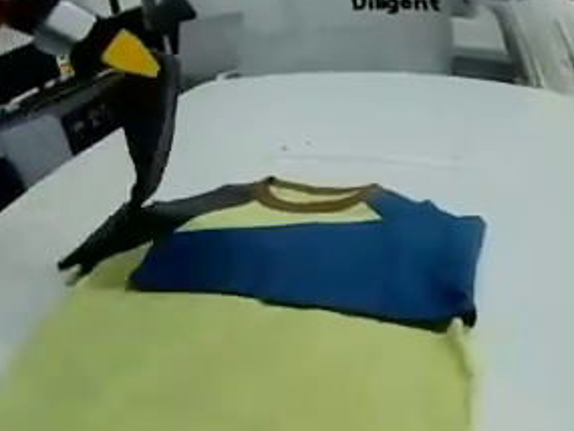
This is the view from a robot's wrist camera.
distance camera to the garment at <234, 413> (metres) ... 0.233
the spot at <192, 192> depth estimate (metres) ... 0.526
closer: the spot at <162, 184> or the black sleeve at <150, 131> ... black sleeve at <150, 131>
the spot at <212, 327> distance to camera (metres) ... 0.302
